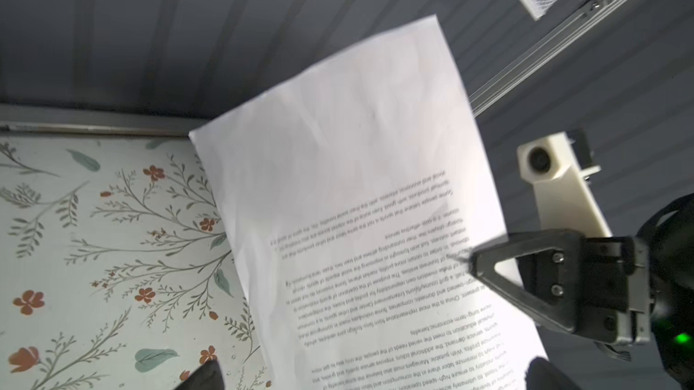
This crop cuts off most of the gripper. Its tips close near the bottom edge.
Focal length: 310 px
Q1. If I wanted my jaws lined up with the top sheet at (347, 169), how far would I slide sideways? In cm, please.
A1. left: 1.6cm

Q2. How far forward along the approach axis does the top sheet at (347, 169) sit relative to the gripper's fingertips? In cm, please.
A2. ~14.2cm

